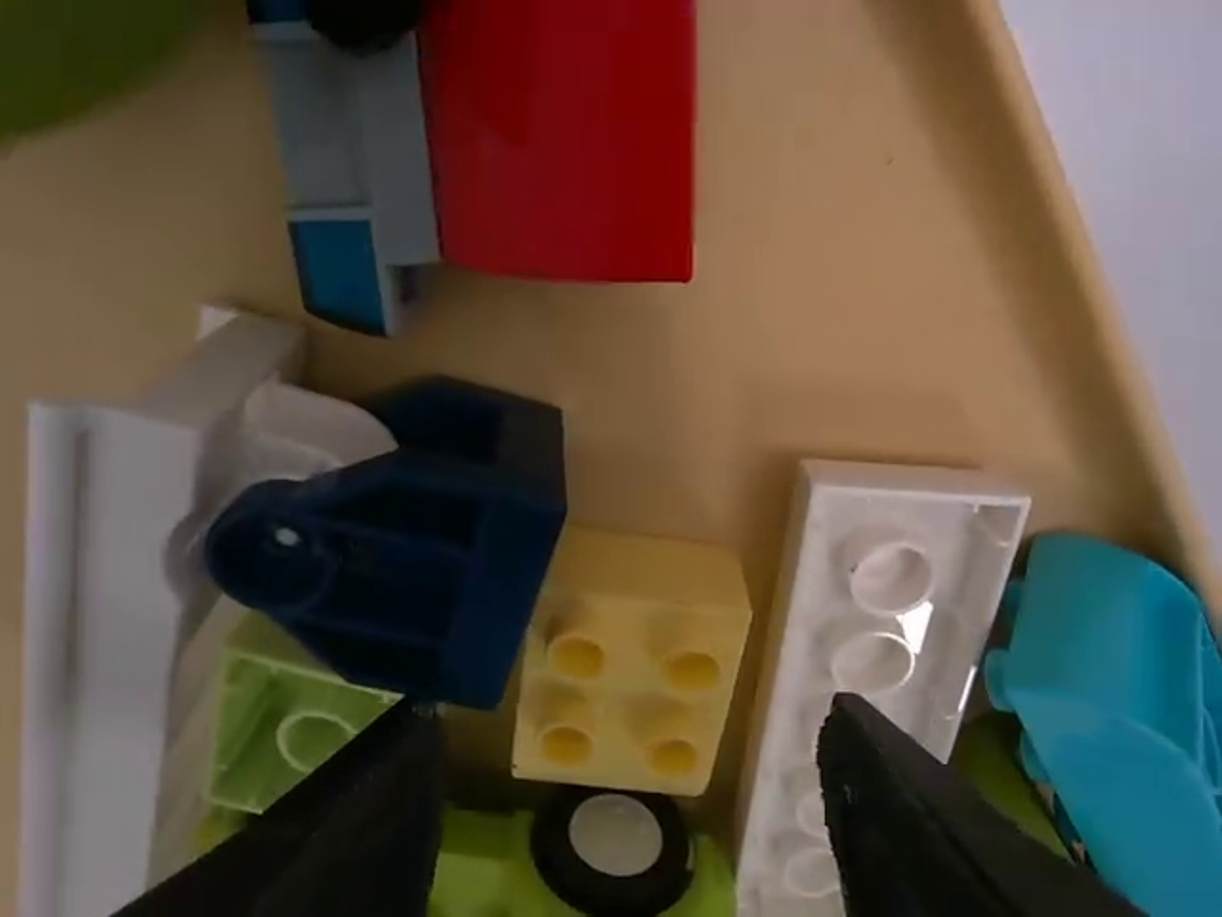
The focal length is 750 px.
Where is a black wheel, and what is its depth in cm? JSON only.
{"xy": [611, 849], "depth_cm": 13.1}
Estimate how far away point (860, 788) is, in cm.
8.4
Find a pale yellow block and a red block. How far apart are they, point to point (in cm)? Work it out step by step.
Pale yellow block: at (631, 660), depth ~ 11.1 cm
Red block: at (564, 144), depth ~ 7.7 cm
Difference in the image plane ~ 6.3 cm
Depth difference = 11.1 - 7.7 = 3.4 cm
Total distance = sqrt(difference in the image plane**2 + depth difference**2) = sqrt(6.3**2 + 3.4**2) = 7.2 cm
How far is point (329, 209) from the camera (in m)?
0.09
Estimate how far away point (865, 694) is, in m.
0.12
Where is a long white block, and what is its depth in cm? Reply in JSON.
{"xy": [869, 660], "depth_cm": 12.3}
